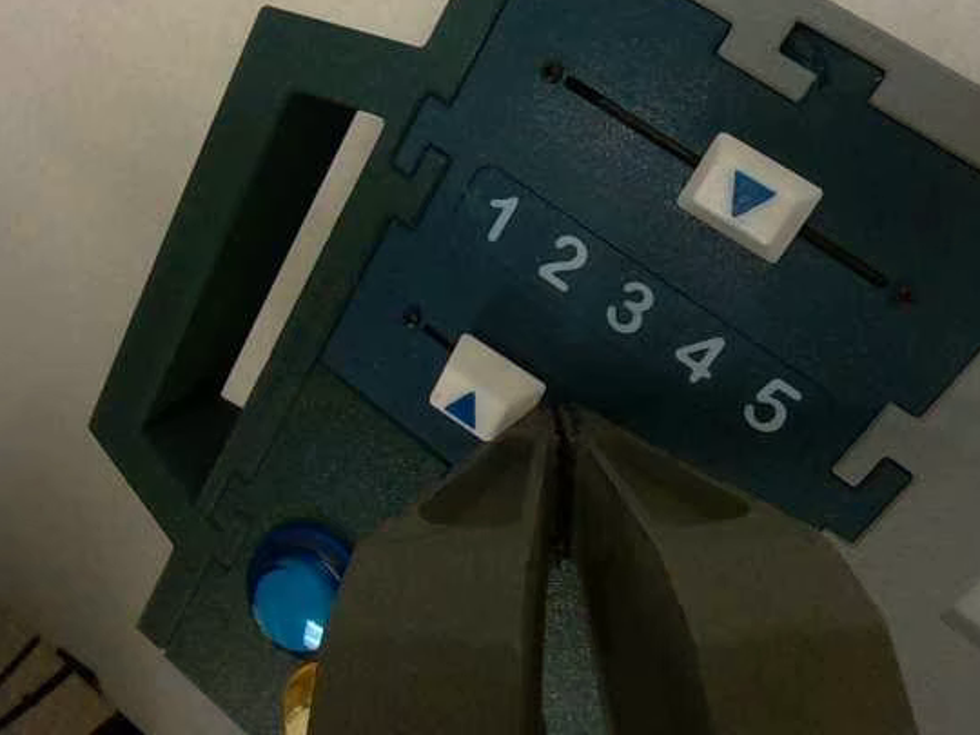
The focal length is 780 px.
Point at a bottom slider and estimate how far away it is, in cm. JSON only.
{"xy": [489, 387], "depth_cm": 14.2}
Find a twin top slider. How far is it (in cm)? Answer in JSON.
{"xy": [750, 195], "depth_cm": 11.4}
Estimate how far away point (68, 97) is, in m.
0.287
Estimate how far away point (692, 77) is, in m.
0.128
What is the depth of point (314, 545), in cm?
17.0
